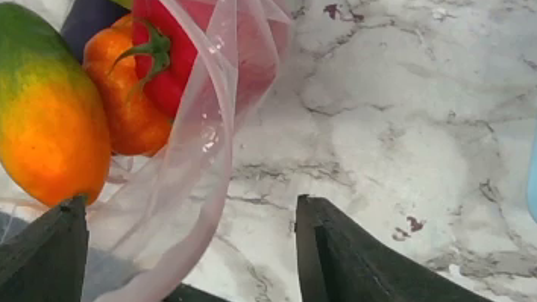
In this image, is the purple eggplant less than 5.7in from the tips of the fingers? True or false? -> False.
